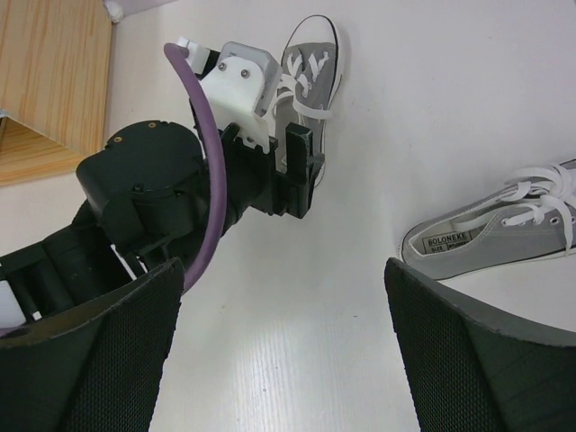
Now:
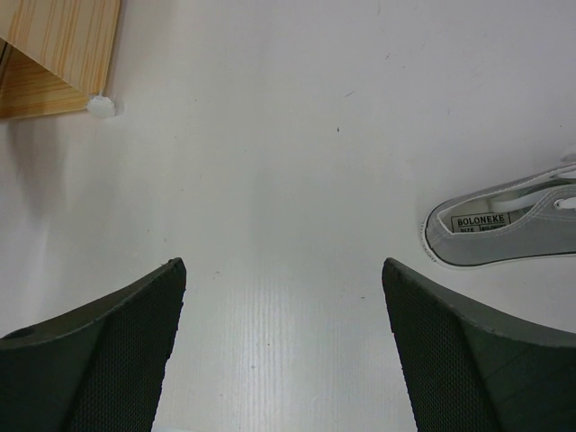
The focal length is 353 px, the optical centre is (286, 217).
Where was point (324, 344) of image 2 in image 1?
[326, 361]
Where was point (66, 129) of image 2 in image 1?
[68, 187]
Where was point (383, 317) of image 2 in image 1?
[375, 331]
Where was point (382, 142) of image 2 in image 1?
[356, 178]
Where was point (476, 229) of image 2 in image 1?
[444, 246]
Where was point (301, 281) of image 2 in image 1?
[300, 307]
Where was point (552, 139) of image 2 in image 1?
[497, 163]
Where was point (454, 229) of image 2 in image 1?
[425, 250]
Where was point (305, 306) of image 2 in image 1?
[305, 329]
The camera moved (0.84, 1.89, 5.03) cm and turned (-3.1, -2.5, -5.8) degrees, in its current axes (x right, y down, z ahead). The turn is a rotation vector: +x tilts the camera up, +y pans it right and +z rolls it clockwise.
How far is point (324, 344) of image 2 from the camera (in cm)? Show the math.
Same point in image 1: (326, 361)
Lens distortion: small
Without the rotation = (326, 361) rotated by (3.1, 2.5, 5.8) degrees = (327, 344)
Shift in x = 327 - 324 = 3 px, too small to triangulate
Depth by eye ≈ 35.1 cm
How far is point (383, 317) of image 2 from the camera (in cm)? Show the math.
Same point in image 1: (375, 331)
Lens distortion: small
Without the rotation = (375, 331) rotated by (3.1, 2.5, 5.8) degrees = (379, 321)
Shift in x = 379 - 383 = -4 px, too small to triangulate
Depth by eye ≈ 34.3 cm
